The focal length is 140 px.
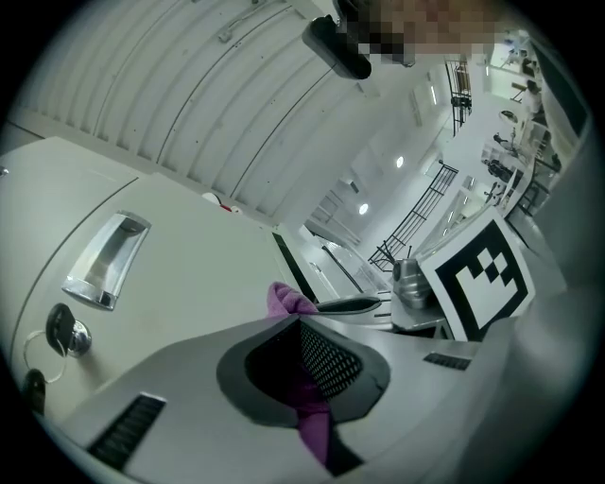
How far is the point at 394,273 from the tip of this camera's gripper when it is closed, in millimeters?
84

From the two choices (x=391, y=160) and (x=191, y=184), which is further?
(x=391, y=160)

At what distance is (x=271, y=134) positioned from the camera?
1.051 metres

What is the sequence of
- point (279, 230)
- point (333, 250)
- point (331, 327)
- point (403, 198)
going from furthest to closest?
point (403, 198) > point (333, 250) > point (279, 230) > point (331, 327)

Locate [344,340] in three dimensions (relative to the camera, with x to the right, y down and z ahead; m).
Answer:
(0.022, 0.052, 0.064)

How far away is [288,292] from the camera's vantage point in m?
0.143

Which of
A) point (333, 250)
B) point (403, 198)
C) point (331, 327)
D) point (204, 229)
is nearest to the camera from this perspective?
point (331, 327)

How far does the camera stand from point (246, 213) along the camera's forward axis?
49.71 inches

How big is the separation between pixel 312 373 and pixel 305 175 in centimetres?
150.2

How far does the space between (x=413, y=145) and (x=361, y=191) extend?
2783 mm

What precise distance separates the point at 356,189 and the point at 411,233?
2.679m

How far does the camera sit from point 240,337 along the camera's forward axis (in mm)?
66

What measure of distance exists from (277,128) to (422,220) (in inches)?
216.97

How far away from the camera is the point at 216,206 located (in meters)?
0.275

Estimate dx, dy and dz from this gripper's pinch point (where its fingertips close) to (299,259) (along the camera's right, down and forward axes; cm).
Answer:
(-1.5, -1.8, 16.9)

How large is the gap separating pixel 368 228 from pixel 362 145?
4.691 m

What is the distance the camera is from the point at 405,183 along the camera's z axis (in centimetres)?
467.2

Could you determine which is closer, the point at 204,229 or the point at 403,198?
the point at 204,229

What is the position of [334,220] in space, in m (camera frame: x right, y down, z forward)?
(0.971, -0.650, 4.298)

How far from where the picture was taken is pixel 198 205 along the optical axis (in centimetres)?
22.5

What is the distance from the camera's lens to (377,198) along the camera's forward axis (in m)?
4.615

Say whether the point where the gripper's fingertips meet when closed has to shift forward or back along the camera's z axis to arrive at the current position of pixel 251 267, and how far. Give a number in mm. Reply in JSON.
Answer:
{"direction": "forward", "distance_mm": 95}

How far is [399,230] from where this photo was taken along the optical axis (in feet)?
15.575

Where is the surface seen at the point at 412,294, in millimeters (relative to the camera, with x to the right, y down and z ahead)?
(76, 36, 81)

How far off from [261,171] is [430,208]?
5.680 metres

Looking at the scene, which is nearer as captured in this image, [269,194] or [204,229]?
[204,229]

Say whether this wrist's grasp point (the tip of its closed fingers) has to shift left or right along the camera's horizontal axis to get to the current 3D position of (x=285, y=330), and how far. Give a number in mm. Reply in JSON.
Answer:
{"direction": "left", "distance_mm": 19}
